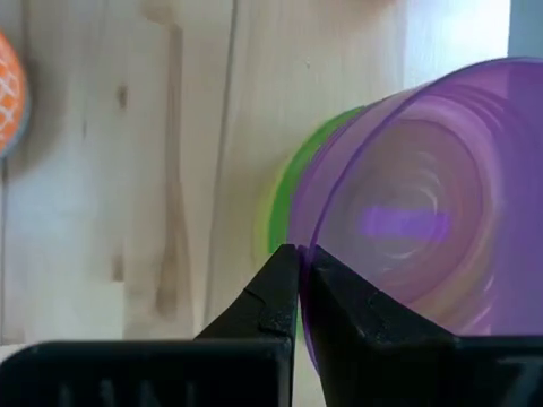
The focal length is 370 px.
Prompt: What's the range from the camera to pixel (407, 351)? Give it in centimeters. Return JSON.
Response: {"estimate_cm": 4.8}

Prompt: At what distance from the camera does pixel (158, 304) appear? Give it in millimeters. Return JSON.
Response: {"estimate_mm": 317}

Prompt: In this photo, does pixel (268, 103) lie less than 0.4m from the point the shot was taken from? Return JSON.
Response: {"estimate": true}

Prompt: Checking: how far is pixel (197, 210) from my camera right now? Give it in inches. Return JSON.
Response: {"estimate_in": 12.9}

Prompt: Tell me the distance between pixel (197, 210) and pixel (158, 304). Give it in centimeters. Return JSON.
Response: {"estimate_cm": 8.7}

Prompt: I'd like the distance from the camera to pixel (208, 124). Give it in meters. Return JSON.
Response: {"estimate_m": 0.329}

